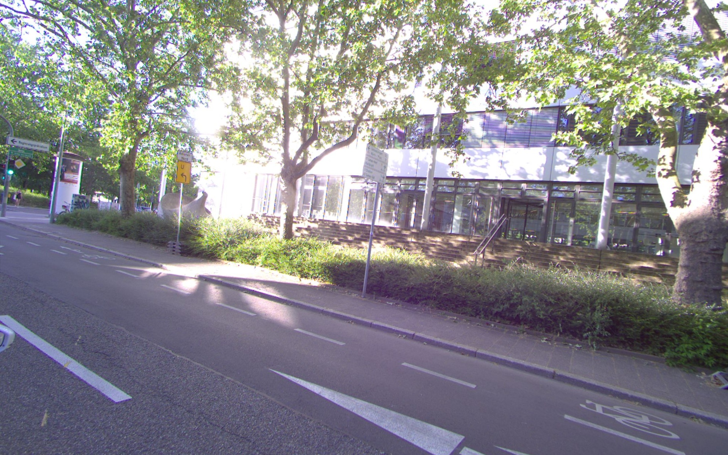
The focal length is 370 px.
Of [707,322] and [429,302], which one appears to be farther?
[429,302]

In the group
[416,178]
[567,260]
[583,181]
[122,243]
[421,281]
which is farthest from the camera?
[416,178]

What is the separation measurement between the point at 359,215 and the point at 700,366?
2178cm

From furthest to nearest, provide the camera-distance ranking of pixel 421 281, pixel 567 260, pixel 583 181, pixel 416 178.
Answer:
1. pixel 416 178
2. pixel 583 181
3. pixel 567 260
4. pixel 421 281

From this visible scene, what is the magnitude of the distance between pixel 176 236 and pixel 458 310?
10.8 m

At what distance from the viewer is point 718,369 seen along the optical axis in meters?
6.00

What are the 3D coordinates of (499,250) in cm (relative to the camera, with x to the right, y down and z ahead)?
(547, 50, 1535)

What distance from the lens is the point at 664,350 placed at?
21.4 feet

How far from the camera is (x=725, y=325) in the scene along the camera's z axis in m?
6.13

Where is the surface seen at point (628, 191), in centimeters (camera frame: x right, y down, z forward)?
(1507, -255, 2141)

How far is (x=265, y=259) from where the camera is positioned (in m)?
11.5

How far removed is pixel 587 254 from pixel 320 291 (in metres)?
10.8

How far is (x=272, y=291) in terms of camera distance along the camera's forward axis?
888cm

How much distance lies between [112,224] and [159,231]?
3.81 m

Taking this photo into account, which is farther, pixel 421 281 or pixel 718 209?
pixel 421 281

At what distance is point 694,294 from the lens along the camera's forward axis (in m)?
6.65

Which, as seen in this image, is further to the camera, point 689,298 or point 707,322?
point 689,298

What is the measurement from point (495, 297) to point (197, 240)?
10127 mm

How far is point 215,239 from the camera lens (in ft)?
41.3

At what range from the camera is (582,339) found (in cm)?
706

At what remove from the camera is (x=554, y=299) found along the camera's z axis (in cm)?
747

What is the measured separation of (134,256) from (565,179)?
62.3 feet

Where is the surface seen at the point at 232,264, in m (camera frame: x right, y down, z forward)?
(-4.27, 0.85, 12.05)
